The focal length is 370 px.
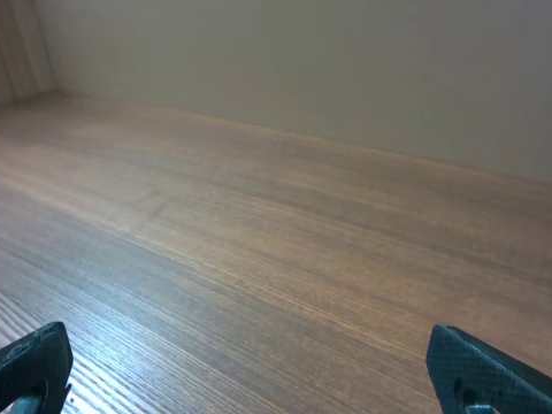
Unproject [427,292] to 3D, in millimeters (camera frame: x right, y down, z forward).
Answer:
(140, 80, 353)

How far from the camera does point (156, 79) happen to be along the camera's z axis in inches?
30.72

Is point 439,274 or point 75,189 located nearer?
point 439,274

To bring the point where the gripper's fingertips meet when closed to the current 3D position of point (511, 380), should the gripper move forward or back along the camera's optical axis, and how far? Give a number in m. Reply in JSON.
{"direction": "back", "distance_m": 0.026}

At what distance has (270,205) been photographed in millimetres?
478

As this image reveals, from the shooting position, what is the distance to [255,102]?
693mm

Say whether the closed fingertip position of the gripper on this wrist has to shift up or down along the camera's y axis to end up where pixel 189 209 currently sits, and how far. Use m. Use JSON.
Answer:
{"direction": "up", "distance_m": 0.031}

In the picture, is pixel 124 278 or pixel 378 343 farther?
pixel 124 278

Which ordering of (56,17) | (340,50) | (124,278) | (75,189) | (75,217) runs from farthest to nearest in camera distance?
(56,17) > (340,50) > (75,189) > (75,217) > (124,278)

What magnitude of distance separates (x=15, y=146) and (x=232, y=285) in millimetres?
528

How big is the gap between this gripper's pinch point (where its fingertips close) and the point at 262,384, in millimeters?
199

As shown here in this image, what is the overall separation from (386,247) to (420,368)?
146mm

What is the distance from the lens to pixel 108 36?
787 millimetres

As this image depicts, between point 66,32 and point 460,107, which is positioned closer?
point 460,107

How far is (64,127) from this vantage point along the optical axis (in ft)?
2.33

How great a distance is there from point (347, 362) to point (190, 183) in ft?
1.08

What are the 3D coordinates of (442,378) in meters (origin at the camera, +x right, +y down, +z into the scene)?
(0.040, 0.042, 0.092)

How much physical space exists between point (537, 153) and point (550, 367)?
0.34 meters

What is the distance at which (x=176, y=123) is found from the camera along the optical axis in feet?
2.39

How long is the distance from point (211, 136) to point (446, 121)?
1.271ft

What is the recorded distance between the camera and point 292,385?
270 mm

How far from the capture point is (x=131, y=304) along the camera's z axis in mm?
331

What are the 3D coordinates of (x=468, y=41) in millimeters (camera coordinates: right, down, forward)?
(252, -216, 497)

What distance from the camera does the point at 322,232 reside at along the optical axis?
42.9 centimetres

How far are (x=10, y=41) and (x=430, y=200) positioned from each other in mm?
962

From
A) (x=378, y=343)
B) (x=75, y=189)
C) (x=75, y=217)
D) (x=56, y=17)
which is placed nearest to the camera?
(x=378, y=343)

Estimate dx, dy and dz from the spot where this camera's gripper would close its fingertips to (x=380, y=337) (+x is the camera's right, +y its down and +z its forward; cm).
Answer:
(8.9, 7.2, 21.3)
